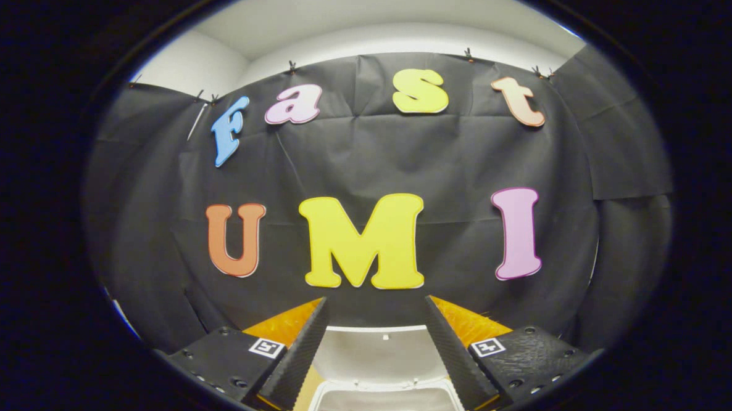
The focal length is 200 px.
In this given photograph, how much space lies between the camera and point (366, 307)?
19.68 inches

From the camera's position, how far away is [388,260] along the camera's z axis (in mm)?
510

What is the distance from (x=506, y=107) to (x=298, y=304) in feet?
3.42

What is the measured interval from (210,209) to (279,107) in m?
0.53

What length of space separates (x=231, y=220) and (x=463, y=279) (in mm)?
799

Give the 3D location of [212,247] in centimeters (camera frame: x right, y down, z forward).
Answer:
(-60.7, 17.5, 57.8)

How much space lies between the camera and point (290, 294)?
0.53 metres

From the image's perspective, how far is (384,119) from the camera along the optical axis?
0.57 m

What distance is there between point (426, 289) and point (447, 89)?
0.76 m

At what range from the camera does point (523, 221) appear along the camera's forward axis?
43.3cm

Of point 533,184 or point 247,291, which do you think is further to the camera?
point 247,291

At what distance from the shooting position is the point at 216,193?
0.61 metres

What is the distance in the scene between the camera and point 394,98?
22.22 inches

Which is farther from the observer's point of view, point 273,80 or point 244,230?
point 273,80

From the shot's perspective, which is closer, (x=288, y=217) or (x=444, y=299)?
(x=444, y=299)

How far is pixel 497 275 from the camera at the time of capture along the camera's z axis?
441mm

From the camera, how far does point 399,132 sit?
55.6 centimetres

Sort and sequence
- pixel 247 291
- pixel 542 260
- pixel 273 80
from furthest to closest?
pixel 273 80 > pixel 247 291 > pixel 542 260

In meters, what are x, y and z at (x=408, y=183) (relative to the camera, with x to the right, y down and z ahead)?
(0.119, -0.071, 0.536)

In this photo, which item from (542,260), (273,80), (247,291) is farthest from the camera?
(273,80)

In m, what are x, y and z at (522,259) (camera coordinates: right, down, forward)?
(0.455, 0.176, 0.417)

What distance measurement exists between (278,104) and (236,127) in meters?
0.21

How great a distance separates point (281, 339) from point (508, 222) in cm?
58.8
